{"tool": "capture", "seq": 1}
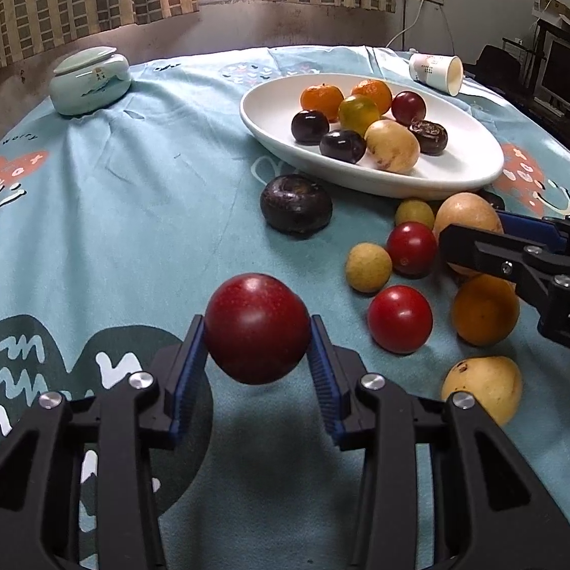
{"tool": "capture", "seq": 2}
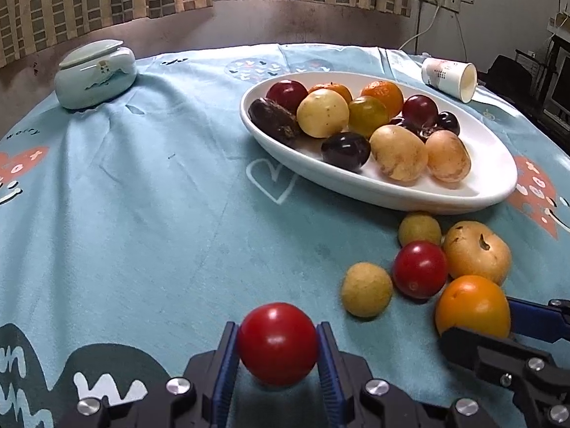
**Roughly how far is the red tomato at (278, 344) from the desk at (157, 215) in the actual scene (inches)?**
5.1

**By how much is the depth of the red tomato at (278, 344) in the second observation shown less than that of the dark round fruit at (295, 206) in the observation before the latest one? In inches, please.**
3.1

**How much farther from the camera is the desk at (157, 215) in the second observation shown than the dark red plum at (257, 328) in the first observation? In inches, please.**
3.7

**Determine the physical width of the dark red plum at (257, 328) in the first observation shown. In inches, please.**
1.5

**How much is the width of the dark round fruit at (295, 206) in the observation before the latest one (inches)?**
1.8

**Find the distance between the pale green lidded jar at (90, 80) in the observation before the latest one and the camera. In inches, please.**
14.1

